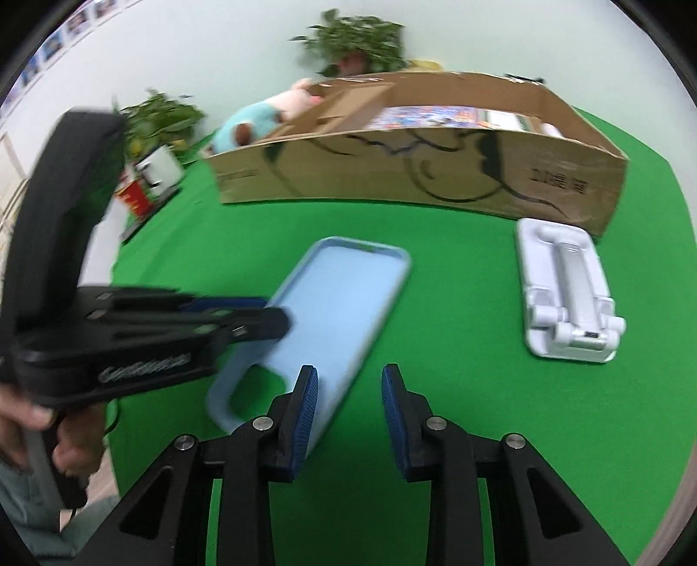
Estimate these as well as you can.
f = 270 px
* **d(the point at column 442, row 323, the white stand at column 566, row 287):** 0.08 meters.
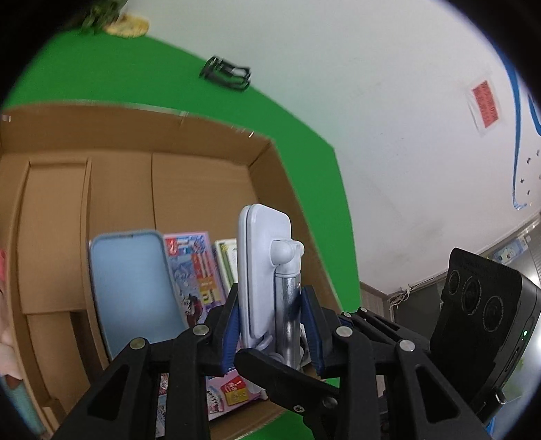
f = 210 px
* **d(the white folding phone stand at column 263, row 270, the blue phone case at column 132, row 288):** 0.13 meters.
